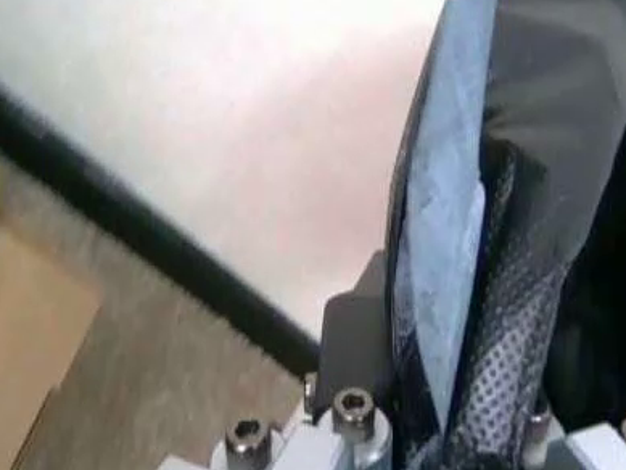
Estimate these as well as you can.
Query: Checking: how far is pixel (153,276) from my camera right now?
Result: 50.3 cm
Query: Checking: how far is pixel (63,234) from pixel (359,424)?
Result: 44.1 cm
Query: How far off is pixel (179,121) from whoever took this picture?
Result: 42.1 cm
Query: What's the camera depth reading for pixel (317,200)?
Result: 43.3 cm
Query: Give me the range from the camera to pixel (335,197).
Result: 42.8 cm
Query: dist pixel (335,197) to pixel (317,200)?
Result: 1.5 cm
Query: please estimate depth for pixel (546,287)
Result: 9.0 cm
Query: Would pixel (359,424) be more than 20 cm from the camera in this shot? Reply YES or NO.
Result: NO
